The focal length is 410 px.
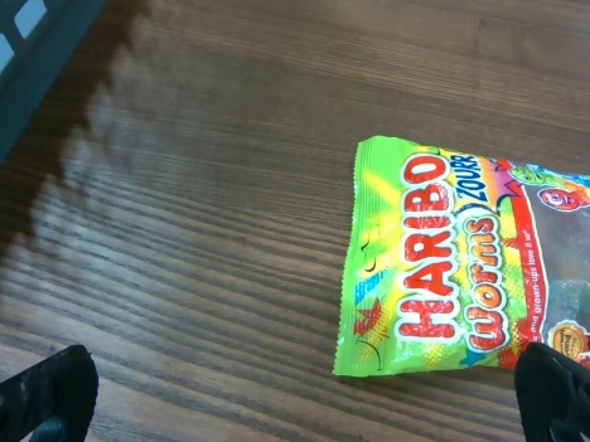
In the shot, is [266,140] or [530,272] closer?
[530,272]

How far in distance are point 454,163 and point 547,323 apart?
9.3 cm

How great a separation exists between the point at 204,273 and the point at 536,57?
29.5 cm

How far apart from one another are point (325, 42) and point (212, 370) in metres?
0.238

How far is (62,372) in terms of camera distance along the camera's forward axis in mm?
83

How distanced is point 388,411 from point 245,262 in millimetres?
101

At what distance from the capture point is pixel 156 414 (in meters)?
0.182

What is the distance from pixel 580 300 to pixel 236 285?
0.162 metres

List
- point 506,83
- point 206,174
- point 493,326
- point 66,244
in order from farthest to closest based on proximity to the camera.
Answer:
1. point 506,83
2. point 206,174
3. point 66,244
4. point 493,326

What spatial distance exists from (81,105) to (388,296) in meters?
0.220

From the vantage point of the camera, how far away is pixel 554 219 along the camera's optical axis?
0.637 ft

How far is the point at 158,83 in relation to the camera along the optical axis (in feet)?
0.893

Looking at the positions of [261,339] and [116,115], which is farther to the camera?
[116,115]

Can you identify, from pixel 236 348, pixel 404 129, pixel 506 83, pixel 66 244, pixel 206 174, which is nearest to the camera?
pixel 236 348

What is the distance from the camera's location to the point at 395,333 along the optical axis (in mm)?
179

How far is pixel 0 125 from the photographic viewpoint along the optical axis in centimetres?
22.3

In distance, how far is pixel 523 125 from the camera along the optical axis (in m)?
0.273

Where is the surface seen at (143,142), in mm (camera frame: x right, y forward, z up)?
(-91, 249, 47)

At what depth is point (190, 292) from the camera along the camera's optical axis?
20.8 cm

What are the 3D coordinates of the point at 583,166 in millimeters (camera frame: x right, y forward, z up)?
(188, 259, 35)

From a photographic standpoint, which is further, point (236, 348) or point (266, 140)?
point (266, 140)

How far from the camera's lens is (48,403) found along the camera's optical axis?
0.079m

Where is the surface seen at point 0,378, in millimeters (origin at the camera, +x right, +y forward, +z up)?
(-132, 186, -71)
